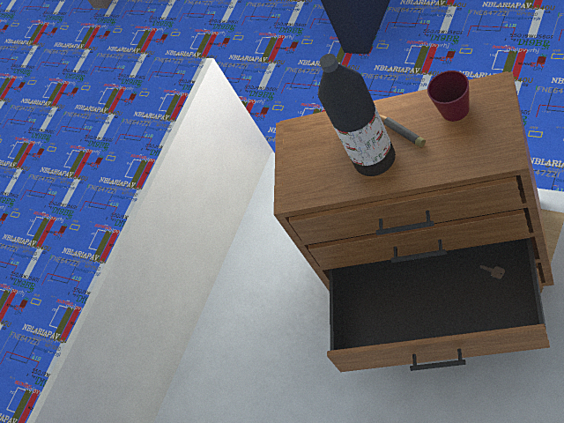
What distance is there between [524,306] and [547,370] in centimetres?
17.6

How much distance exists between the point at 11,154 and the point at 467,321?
2.794 metres

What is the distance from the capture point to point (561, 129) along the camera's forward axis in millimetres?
3004

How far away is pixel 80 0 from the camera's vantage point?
4.437 m

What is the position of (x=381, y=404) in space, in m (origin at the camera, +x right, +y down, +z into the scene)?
(0.234, 0.456, 1.980)

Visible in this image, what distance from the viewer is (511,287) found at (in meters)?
1.855

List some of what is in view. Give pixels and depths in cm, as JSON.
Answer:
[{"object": "marker", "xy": [403, 131], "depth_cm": 169.6}, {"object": "bottle", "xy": [355, 117], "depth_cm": 153.2}]

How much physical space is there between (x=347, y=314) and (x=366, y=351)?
0.185m

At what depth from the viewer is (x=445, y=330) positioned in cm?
185.9

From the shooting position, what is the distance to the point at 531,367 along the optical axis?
189.8cm

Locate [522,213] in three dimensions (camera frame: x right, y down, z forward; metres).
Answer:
(0.483, 0.004, 1.688)

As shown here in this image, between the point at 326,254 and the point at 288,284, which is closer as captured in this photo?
the point at 326,254

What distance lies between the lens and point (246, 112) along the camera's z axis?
234.1 centimetres

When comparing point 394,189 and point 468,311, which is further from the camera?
point 468,311

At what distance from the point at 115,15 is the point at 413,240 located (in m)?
2.921

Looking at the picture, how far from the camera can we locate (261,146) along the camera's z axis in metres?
2.440

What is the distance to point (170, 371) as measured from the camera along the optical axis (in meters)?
2.205

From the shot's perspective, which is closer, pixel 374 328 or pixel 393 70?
pixel 374 328
